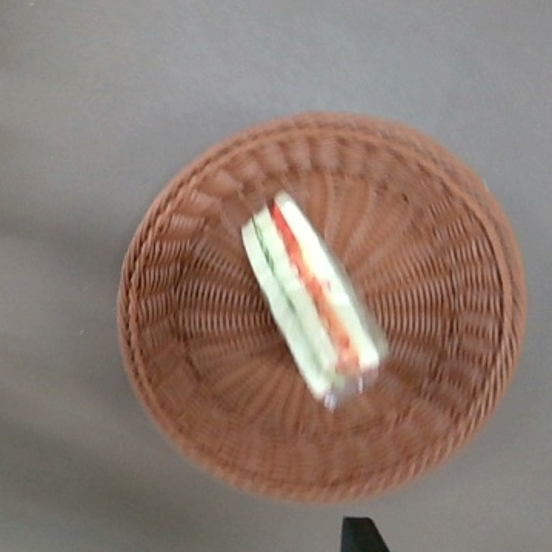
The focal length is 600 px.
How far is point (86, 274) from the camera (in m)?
0.495
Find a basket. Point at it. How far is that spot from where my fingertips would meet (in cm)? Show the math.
Where the fingertips would meet: at (170, 525), depth ≈ 16.3 cm
Basket: at (179, 359), depth ≈ 49.0 cm
Ahead = object depth − fingertip depth = 49.0 − 16.3 = 32.7 cm
Right of the fingertips ≈ -1.7 cm
Down from the fingertips ≈ -3.2 cm
Distance = √(ahead² + right² + down²) = √(32.7² + (-1.7)² + (-3.2)²) = 32.9 cm
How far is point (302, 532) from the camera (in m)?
0.547
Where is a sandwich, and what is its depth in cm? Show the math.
Location: (309, 308)
Opposite edges: (275, 319), (344, 276)
Apparent size = √((344 − 275)² + (319 − 276)²) = 81 px
Actual size ≈ 5.3 cm
Distance = focal length × actual size ÷ apparent size = 600 × 5.3 ÷ 81 = 39.3 cm
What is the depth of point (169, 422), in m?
0.471
